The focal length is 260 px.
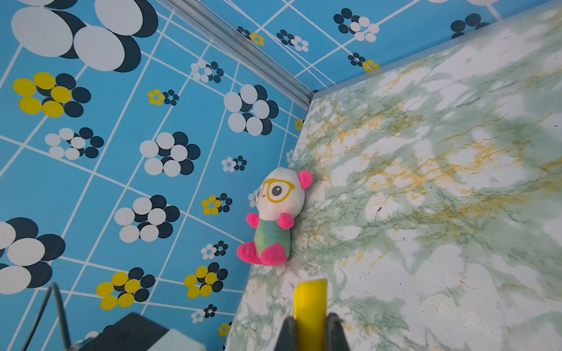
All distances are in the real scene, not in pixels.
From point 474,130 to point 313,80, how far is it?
0.451 metres

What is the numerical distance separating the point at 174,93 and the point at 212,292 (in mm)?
455

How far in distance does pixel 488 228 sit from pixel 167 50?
0.656m

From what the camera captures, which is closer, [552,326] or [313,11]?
[552,326]

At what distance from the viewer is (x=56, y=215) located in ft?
1.706

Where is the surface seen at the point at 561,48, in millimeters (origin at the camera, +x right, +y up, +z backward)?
(299, 128, -249)

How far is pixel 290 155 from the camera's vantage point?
2.463ft

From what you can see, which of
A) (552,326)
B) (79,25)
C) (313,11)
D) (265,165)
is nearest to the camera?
(552,326)

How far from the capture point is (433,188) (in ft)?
1.025

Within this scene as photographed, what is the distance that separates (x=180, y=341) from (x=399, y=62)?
1.737 feet

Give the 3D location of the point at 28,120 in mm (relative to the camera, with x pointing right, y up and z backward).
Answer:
(-436, 88, -499)

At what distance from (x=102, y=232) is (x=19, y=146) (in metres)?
0.189

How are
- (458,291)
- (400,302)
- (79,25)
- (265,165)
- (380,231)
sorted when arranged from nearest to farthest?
(458,291)
(400,302)
(380,231)
(79,25)
(265,165)

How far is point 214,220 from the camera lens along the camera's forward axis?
25.81 inches

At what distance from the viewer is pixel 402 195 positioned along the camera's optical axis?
13.66 inches

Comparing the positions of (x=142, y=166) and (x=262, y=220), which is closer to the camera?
(x=262, y=220)

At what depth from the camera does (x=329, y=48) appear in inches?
21.69

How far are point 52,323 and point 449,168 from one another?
0.723 m

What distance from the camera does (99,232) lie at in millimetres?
552

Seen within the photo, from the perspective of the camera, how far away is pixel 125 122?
22.32 inches

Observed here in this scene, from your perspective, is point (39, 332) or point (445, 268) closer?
point (445, 268)

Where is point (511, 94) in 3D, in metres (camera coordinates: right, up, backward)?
(0.265, 0.087, -0.273)

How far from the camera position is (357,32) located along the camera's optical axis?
1.583ft
